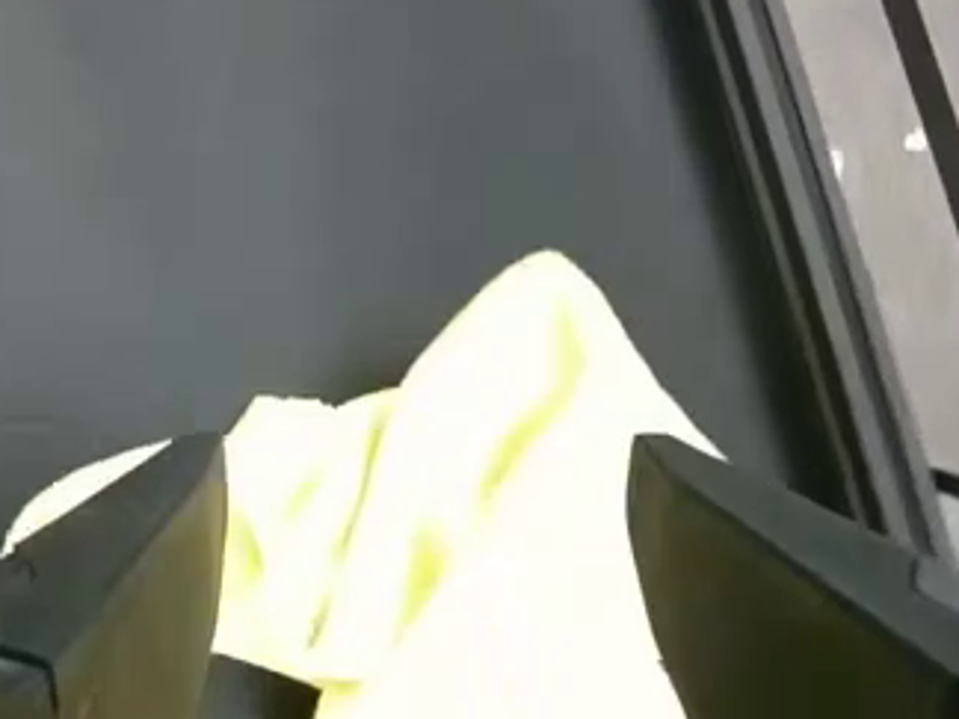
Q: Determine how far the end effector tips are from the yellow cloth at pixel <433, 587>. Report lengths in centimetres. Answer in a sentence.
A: Measured from the fingertips, the yellow cloth at pixel <433, 587> is 7.7 cm away.
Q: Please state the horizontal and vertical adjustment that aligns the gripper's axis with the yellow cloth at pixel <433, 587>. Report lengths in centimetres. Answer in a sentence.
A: The sideways and vertical offset from the gripper's axis to the yellow cloth at pixel <433, 587> is 0.6 cm to the right and 5.5 cm down.
